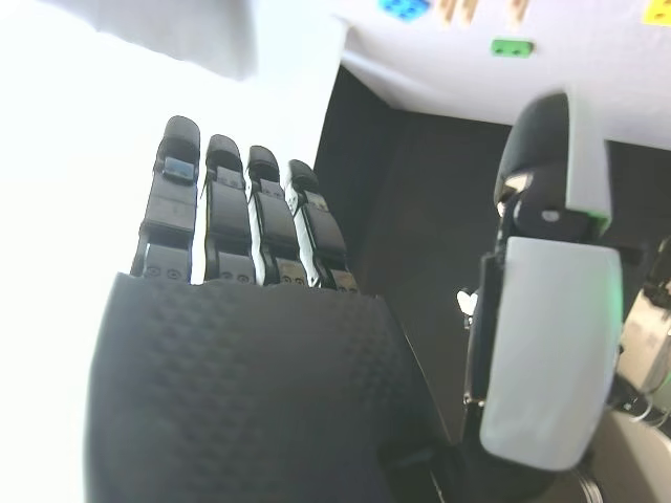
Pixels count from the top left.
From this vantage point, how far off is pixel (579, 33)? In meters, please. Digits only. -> 0.365
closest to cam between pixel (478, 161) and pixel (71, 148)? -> pixel (71, 148)
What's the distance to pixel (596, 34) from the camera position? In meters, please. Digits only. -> 0.358
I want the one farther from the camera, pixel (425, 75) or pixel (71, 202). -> pixel (425, 75)
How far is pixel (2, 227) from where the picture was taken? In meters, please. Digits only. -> 0.349
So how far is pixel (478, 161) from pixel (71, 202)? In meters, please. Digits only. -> 0.790
